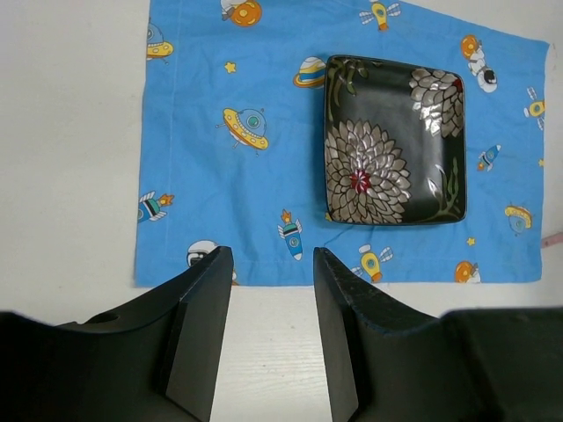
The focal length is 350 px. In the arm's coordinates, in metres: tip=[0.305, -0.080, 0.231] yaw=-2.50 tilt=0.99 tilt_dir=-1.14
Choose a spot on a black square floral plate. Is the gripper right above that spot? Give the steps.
Black square floral plate: at (396, 114)
Spot straight below the gripper: (216, 246)
Offset right in the image ≈ 0.214 m
Offset up in the image ≈ 0.157 m
Image right, in the arm's axes = (cos(yaw), sin(yaw)) = (cos(-2.50), sin(-2.50)) = (-0.801, -0.598)
Image up, in the arm's axes = (-sin(yaw), cos(yaw)) = (0.598, -0.801)
Move = offset right × image right + offset up × image up = 0.214 × (-0.801, -0.598) + 0.157 × (0.598, -0.801) = (-0.078, -0.254) m
Goal = tip + move = (0.305, -0.080) + (-0.078, -0.254) = (0.227, -0.334) m
Distance to move = √((-0.078)² + (-0.254)²) = 0.266 m
Lined up (within 0.02 m)? 0.266 ≥ 0.02, so no
